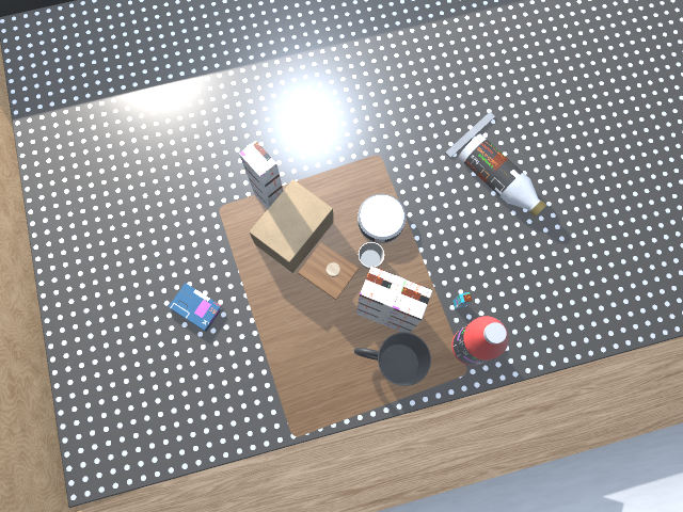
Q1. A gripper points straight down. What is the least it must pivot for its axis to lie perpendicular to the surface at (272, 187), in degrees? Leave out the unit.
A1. 90

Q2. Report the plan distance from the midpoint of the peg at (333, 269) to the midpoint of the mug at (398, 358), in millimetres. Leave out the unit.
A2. 197

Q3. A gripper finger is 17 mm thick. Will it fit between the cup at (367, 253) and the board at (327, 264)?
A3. No.

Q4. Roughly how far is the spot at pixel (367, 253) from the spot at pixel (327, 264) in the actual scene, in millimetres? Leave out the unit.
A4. 75

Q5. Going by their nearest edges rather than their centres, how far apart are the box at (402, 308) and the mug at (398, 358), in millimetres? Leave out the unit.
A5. 9

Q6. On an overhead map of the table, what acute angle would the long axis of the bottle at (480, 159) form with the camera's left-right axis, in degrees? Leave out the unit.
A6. 46

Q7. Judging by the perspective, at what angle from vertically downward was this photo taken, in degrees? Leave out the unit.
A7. 15

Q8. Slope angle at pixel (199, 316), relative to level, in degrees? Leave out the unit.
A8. 0

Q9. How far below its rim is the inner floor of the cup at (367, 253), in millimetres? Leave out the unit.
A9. 31

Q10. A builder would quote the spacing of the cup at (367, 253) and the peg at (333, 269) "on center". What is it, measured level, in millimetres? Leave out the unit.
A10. 70

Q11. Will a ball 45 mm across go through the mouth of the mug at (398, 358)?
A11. Yes.

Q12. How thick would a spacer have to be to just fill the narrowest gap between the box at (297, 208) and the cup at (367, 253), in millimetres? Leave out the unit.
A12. 71

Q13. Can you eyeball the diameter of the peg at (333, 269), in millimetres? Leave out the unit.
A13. 24

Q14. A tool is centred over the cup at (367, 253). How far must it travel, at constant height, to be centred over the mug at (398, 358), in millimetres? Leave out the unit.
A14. 189

